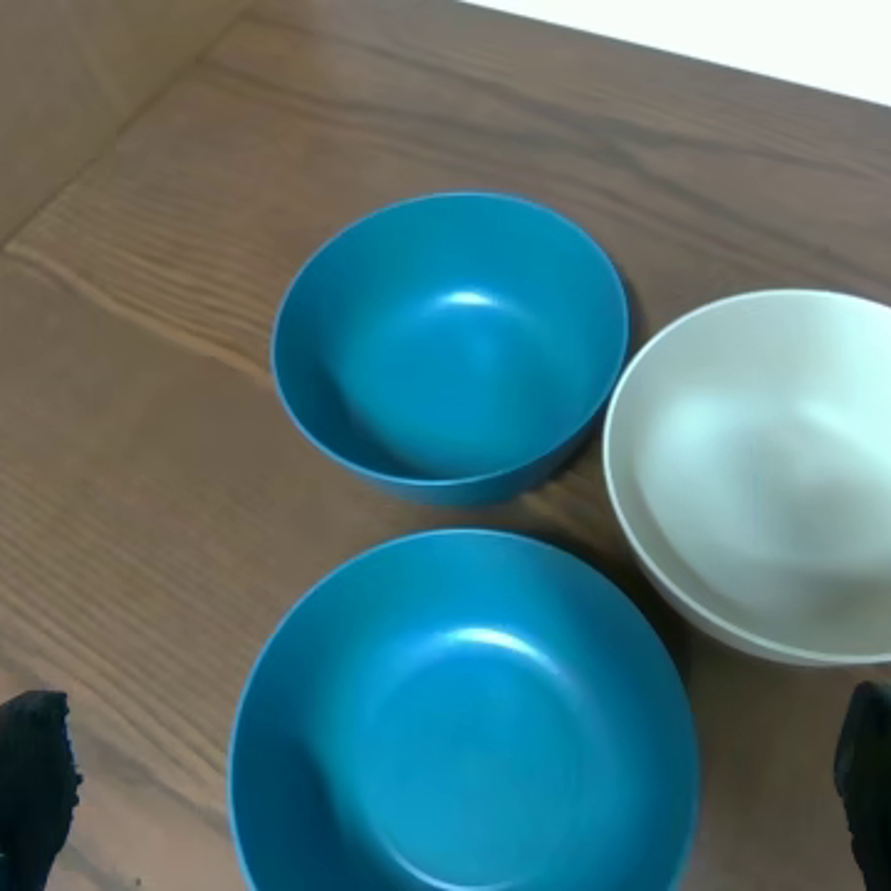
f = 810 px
the blue bowl @ column 464, row 743 in-plane TCP correction:
0.010 meters right, 0.191 meters down
the white cup @ column 825, row 461 horizontal side vs hand:
right
the blue bowl @ column 464, row 743 distance from viewpoint:
0.341 meters
camera depth of the white cup @ column 825, row 461:
0.389 meters
